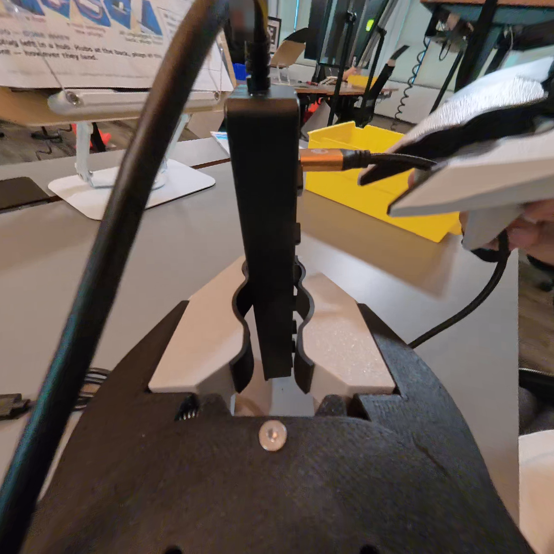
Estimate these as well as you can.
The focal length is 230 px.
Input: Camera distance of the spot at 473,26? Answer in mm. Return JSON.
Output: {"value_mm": 1260}
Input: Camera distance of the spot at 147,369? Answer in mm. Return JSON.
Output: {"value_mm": 68}
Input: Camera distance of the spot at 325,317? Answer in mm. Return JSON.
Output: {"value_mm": 86}
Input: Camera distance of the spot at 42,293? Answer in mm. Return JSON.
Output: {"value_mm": 226}
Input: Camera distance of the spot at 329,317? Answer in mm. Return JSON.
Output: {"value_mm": 86}
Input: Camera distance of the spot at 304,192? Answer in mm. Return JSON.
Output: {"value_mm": 474}
